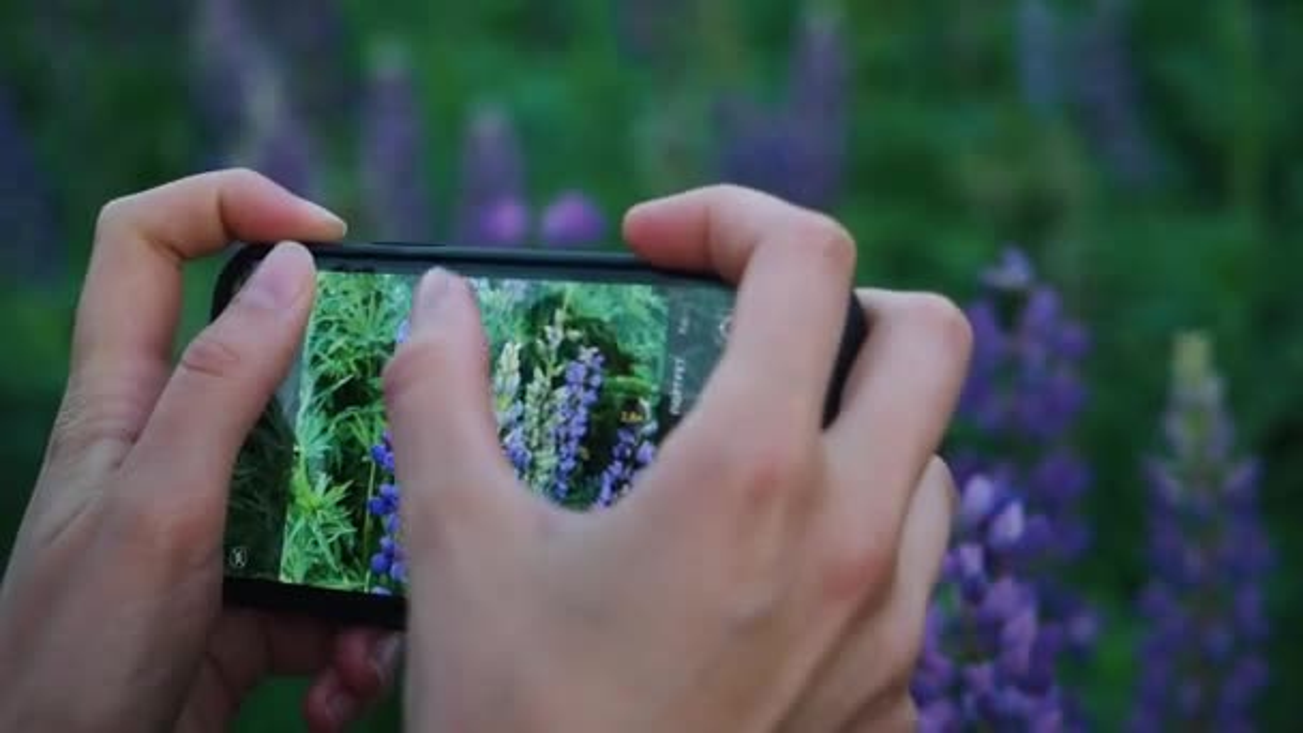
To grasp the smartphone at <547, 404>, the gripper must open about 7 centimetres.
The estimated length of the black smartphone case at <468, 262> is 15 centimetres.
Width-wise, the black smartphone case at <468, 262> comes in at 8 centimetres.
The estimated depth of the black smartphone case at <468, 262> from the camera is 64 centimetres.
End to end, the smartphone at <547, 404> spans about 14 centimetres.
